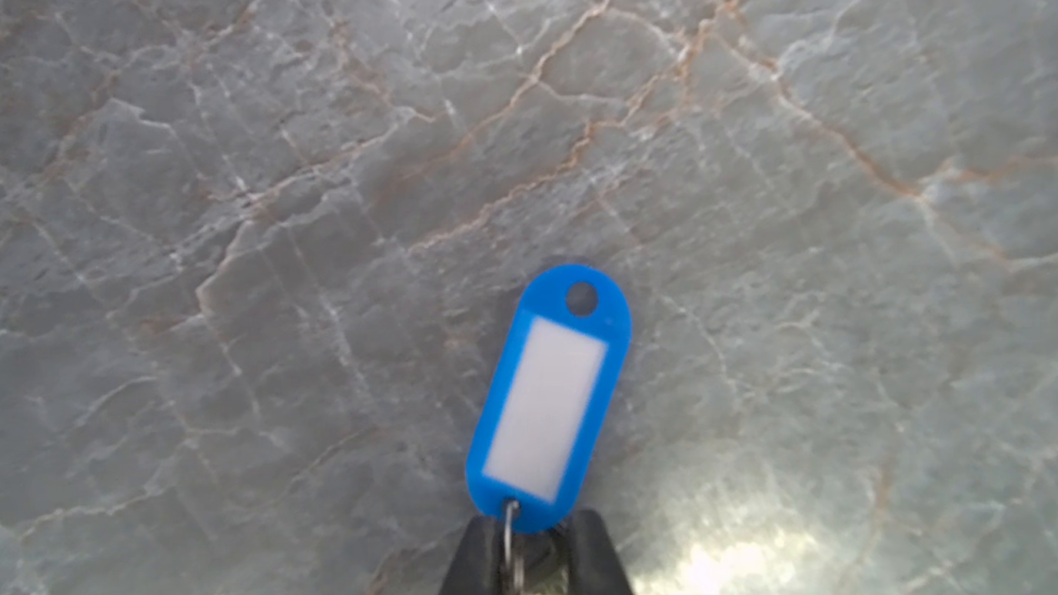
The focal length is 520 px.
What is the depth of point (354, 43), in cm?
9.8
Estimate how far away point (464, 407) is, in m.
0.10
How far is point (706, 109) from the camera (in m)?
0.10
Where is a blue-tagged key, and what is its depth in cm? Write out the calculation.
Pixel: (563, 353)
Edges: (493, 378), (604, 416)
Apparent size = √((604 − 493)² + (416 − 378)²) = 117 px
Real size ≈ 2.2 cm
Depth = focal length × real size / apparent size = 520 × 2.2 / 117 = 9.8 cm
